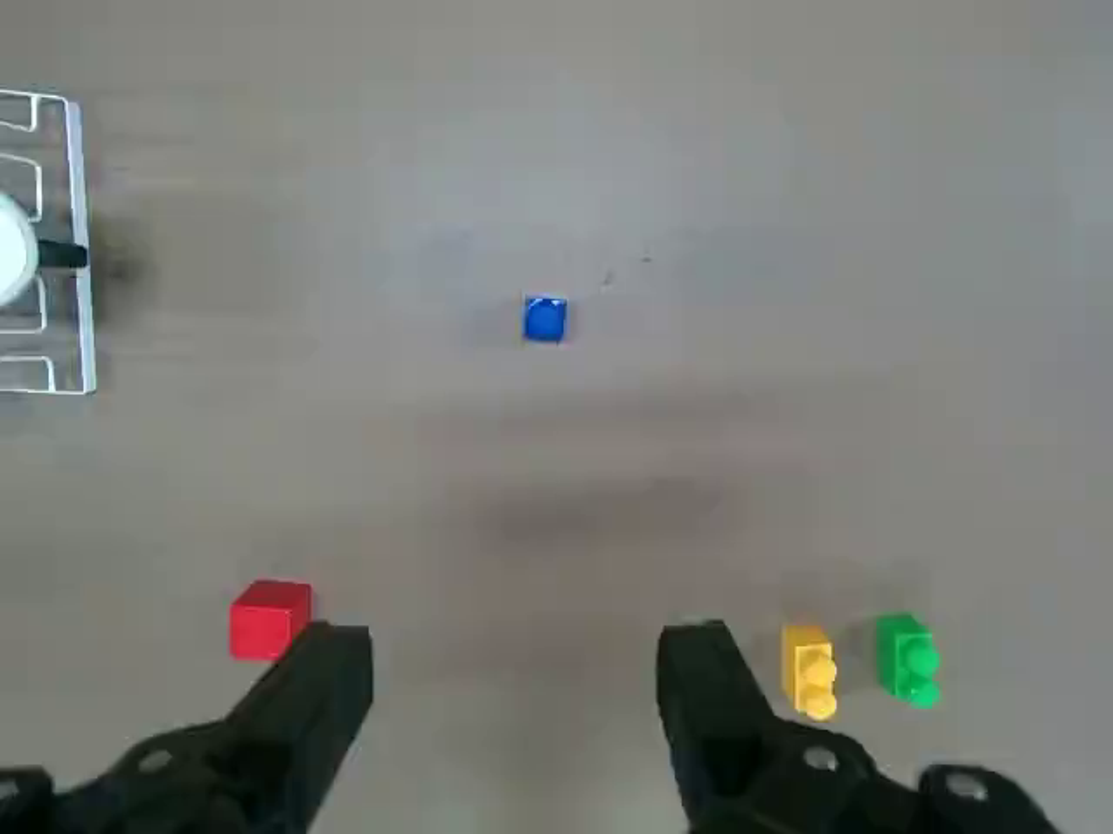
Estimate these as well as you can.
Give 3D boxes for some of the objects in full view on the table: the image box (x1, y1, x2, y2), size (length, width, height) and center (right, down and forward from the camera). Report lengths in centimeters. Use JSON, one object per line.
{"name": "red cube", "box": [230, 580, 313, 660], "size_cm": [5.1, 4.8, 5.0], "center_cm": [-23.6, 16.9, 56.3]}
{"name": "yellow toy brick", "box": [783, 624, 836, 721], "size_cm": [6.3, 3.4, 5.0], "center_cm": [21.6, 21.9, 57.5]}
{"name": "green toy brick", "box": [876, 612, 939, 709], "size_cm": [6.1, 3.3, 5.2], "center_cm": [30.0, 20.8, 57.3]}

